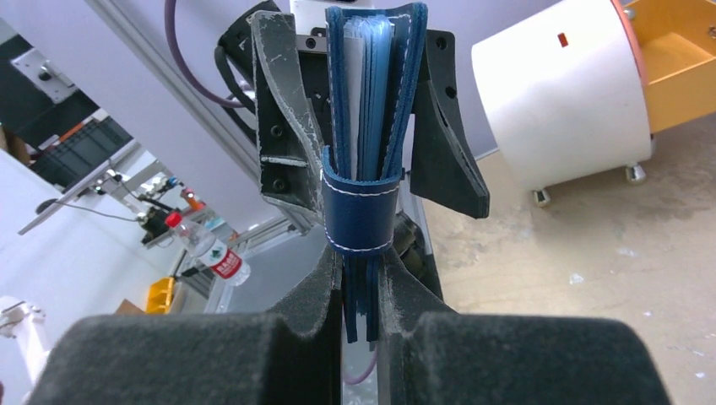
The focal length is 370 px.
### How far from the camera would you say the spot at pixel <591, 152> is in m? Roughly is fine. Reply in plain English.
Maybe 0.47 metres.

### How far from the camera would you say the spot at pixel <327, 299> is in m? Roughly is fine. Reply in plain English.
Maybe 0.09 metres.

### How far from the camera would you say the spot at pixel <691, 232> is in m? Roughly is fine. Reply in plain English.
Maybe 0.44 metres.

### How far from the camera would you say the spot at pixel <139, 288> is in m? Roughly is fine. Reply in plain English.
Maybe 2.73 metres.

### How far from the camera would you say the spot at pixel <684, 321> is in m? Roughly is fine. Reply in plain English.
Maybe 0.38 metres.

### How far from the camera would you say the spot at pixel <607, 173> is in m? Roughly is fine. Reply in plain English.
Maybe 0.56 metres.

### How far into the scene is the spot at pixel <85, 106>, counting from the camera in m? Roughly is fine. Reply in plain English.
1.00 metres or so.

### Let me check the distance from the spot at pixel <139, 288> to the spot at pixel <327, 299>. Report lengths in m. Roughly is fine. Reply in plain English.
3.19 metres or so.

